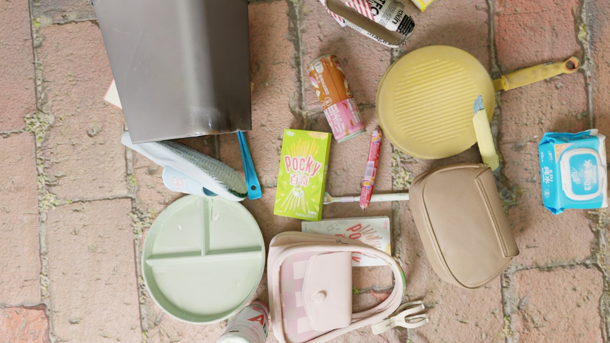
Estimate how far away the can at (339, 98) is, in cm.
76.2
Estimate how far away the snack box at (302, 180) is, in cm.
77.4
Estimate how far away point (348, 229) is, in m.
0.771
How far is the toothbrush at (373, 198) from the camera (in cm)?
78.2
